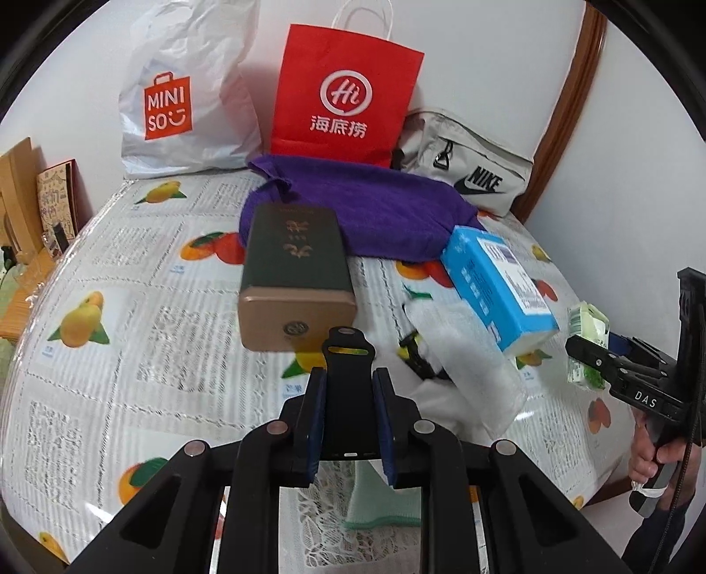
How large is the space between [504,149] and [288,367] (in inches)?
23.85

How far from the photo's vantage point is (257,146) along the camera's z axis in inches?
15.70

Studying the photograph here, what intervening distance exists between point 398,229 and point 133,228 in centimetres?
33.3

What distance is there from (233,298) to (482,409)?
0.720ft

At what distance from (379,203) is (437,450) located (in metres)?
0.393

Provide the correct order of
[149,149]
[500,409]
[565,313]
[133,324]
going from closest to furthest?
[500,409], [133,324], [149,149], [565,313]

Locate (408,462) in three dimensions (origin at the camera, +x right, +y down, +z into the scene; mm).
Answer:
(17, 44, 67)

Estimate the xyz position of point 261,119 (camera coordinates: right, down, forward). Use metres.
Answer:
(-0.168, -0.364, 0.415)

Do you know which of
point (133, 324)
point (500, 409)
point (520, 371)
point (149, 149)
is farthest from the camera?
point (149, 149)

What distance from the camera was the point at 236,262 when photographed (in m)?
0.255

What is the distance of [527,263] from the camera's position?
440 millimetres

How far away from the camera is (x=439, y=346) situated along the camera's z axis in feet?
0.559

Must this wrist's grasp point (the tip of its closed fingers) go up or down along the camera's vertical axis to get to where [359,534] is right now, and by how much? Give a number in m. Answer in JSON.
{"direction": "down", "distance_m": 0.112}

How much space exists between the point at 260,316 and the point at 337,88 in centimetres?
40.0

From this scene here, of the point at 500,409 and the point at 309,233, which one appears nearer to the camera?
the point at 500,409

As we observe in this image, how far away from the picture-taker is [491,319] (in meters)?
0.255

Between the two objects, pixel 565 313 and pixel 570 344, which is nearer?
pixel 570 344

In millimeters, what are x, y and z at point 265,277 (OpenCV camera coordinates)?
(-54, -19, 172)

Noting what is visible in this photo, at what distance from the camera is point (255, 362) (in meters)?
0.196

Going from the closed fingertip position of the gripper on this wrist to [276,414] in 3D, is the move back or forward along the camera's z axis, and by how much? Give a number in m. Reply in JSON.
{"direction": "forward", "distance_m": 0.042}

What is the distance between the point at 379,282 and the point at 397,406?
0.695 feet

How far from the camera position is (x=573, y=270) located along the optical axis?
0.548 m

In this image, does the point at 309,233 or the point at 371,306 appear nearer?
the point at 309,233

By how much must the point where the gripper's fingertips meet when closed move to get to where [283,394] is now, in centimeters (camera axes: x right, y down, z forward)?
(-4.6, 2.8, 5.4)

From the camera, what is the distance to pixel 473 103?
1.526ft

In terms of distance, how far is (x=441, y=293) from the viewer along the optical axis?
0.305 m

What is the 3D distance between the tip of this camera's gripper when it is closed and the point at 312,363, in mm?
85
